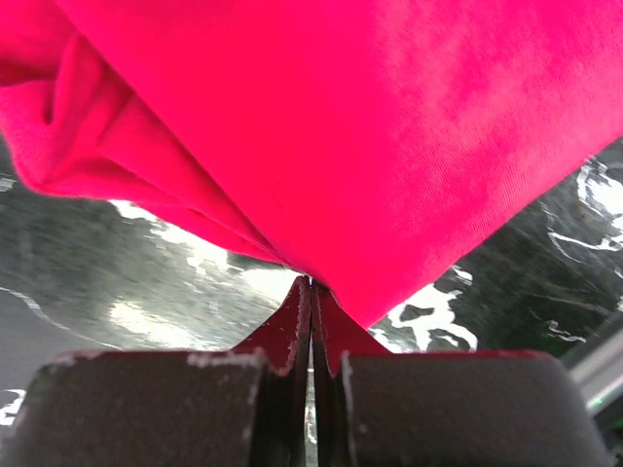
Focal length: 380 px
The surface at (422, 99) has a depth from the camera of 12cm.
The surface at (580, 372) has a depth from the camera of 21cm.
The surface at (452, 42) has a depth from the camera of 11cm.
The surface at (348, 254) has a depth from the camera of 13cm.
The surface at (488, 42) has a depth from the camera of 11cm.
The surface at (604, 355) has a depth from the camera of 20cm.
